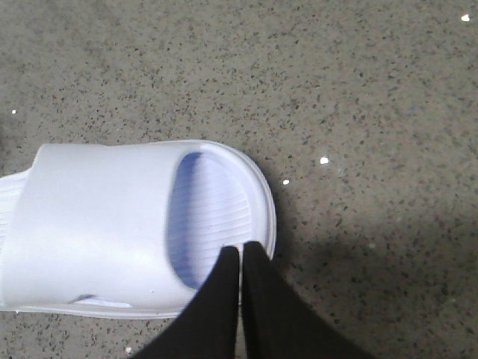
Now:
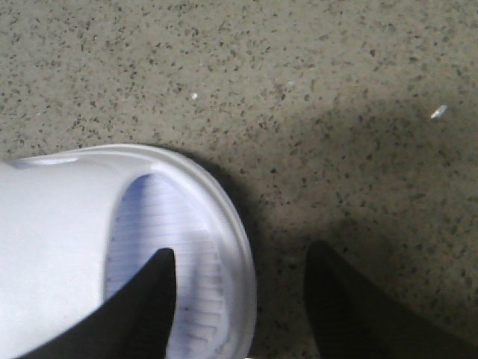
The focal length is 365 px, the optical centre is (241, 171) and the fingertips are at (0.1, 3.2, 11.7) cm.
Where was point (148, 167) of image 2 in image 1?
[198, 146]
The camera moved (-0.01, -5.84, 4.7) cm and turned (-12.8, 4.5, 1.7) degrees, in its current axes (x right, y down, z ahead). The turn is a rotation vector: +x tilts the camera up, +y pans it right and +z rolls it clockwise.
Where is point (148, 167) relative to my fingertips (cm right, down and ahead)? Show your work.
Match in image 1: (198, 146)
Lens distortion: small
Without the rotation = (198, 146) rotated by (12.8, -4.5, -1.7) degrees = (164, 62)
Parallax in y = 62 − 167 = -105 px
Pixels from centre = 62 − 171 = -109 px
Depth = (focal length × move down − pixels from centre × move ahead) ÷ parallax = (365 × (-5.84) − (-109) × 4.7) ÷ (-105) = (-2131.6 − (-512.3)) ÷ (-105) = -1619.3 ÷ (-105) = 15.4 cm
Right of the camera = (x − centre x) × depth ÷ focal length = (148 − 241) × 15.4 ÷ 365 = -3.9 cm
Down from the camera = (y − centre y) × depth ÷ focal length = (167 − 171) × 15.4 ÷ 365 = -0.2 cm
From the fingertips = (right, down, depth) − fingertips = (-3.9, -0.2, 15.4) − (0.1, 3.2, 11.7) = (-4.0, -3.4, 3.7) cm
Between the fingers? no
